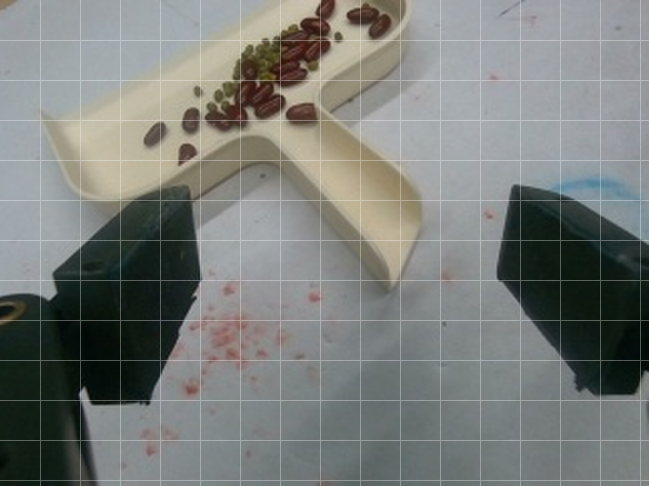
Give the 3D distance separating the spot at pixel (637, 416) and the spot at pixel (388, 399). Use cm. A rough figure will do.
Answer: Best guess: 7cm.
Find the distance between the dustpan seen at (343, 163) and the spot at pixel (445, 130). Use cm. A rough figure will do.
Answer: I'd say 4cm.
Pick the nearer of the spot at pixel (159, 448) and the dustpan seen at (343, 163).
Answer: The spot at pixel (159, 448) is closer.
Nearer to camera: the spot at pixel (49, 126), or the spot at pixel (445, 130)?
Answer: I'd say the spot at pixel (445, 130).
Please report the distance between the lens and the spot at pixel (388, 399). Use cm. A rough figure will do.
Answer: Somewhere near 13cm.
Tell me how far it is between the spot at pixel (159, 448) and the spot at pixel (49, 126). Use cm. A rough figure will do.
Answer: Best guess: 17cm.
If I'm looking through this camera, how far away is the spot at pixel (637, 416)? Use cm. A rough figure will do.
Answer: I'd say 12cm.
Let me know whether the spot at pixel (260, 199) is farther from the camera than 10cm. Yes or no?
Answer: yes
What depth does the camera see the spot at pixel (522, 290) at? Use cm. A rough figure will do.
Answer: Roughly 10cm.
